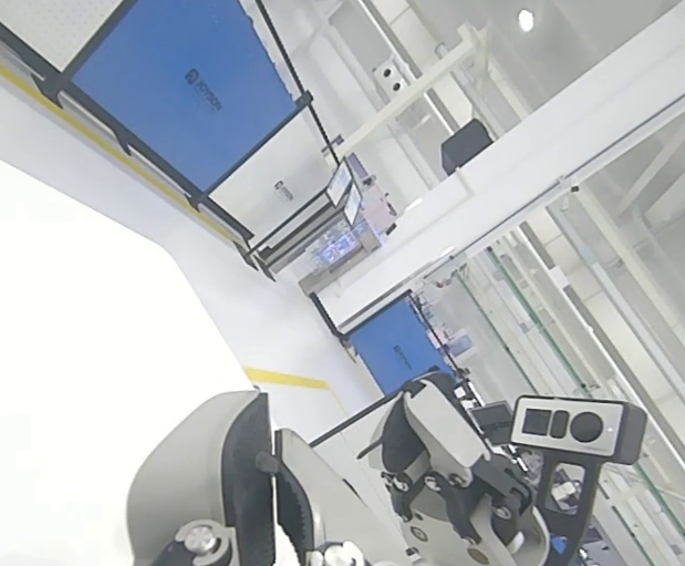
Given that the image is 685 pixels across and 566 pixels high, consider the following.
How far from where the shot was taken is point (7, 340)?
0.311m

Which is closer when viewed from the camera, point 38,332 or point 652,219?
point 38,332

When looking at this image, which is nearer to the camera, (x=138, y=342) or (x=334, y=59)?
(x=138, y=342)

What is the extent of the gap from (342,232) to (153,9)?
246.0 centimetres

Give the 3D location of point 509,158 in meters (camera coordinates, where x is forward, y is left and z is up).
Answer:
(4.089, -1.141, 0.797)

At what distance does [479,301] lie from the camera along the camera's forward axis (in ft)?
18.626

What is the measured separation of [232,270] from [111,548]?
2973 millimetres

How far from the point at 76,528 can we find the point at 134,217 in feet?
7.179

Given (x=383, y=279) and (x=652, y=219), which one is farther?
(x=652, y=219)

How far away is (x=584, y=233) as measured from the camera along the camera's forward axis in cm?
537.7

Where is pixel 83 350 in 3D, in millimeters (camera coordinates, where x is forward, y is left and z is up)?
(382, 210, -51)

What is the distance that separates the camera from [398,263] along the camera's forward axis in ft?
13.830

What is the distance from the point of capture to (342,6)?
6.075 meters

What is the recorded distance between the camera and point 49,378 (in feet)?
1.058

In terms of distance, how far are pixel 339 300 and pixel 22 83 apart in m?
2.744

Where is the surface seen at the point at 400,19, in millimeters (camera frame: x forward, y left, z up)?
(6108, -511, 2517)

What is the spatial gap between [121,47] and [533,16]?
3984mm

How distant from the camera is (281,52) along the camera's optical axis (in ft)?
9.756

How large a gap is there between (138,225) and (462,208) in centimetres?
257.1

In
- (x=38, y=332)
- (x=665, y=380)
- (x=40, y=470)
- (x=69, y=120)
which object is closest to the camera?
(x=40, y=470)

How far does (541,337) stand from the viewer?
548.1cm

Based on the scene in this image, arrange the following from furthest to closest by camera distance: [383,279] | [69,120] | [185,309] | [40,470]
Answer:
1. [383,279]
2. [69,120]
3. [185,309]
4. [40,470]

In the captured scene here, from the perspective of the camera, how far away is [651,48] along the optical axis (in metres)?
3.547
